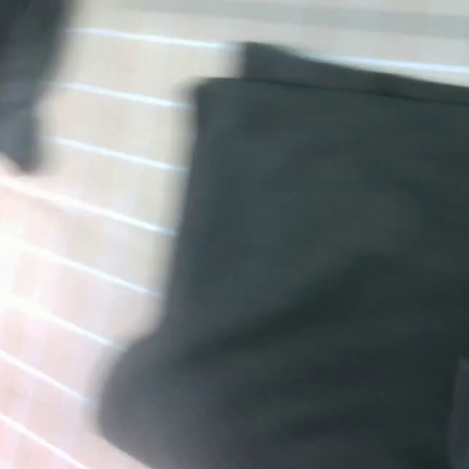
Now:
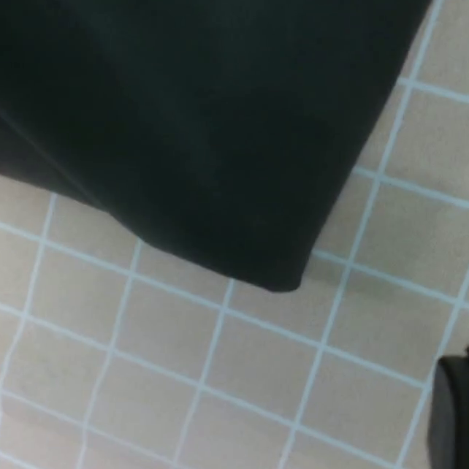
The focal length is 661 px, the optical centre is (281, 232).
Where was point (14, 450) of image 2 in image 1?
out of view
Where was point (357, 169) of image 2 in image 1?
out of view
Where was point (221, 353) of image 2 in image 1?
out of view
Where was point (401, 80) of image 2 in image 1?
out of view
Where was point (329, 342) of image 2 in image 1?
out of view
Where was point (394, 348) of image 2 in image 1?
out of view
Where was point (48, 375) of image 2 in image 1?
out of view
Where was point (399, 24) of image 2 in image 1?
out of view
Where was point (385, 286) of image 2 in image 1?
out of view
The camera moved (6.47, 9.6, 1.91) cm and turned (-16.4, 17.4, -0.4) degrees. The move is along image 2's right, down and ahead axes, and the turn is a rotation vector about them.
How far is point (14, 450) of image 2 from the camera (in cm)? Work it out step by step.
In image 1: out of view, so can't triangulate
Estimated depth ~ 33.7 cm
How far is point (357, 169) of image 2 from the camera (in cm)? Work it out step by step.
In image 1: out of view, so can't triangulate
Estimated depth ~ 27.6 cm
